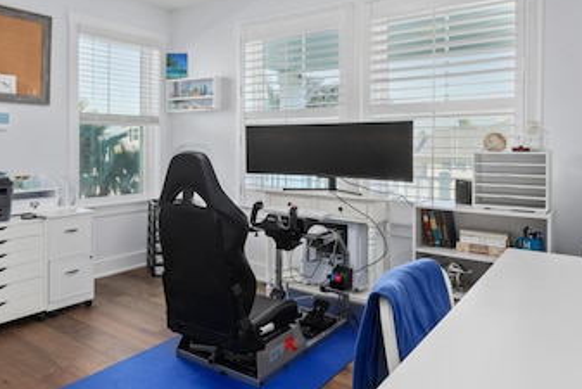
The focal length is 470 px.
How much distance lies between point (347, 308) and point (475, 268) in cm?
87

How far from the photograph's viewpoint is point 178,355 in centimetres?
267

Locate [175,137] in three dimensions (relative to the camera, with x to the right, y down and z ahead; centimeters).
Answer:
(-120, -59, 469)

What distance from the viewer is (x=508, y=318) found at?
143 centimetres

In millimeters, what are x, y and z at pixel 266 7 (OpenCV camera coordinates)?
(-227, -1639, 4040)

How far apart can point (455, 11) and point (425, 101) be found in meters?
0.62

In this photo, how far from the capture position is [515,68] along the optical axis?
126 inches

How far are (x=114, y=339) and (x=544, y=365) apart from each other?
2412 millimetres

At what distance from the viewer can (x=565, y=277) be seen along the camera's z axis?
1908mm

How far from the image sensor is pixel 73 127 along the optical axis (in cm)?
371

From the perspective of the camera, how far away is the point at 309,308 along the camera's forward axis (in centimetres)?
364

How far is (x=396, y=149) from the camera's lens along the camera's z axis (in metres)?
3.25

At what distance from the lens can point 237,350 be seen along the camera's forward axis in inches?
90.3

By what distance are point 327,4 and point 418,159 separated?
1.41 m

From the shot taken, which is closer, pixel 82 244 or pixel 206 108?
pixel 82 244

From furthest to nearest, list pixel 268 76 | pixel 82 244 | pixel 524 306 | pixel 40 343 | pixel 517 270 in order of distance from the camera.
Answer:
pixel 268 76, pixel 82 244, pixel 40 343, pixel 517 270, pixel 524 306

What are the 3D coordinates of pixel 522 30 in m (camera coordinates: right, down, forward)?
(1.41, -1.04, 3.14)

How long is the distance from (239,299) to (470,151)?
6.50 ft

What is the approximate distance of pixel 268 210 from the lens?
3618 mm

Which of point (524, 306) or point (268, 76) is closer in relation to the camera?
point (524, 306)

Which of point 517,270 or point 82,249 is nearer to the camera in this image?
point 517,270

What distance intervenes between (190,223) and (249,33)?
8.43 ft

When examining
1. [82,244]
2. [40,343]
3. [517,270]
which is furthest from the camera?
[82,244]
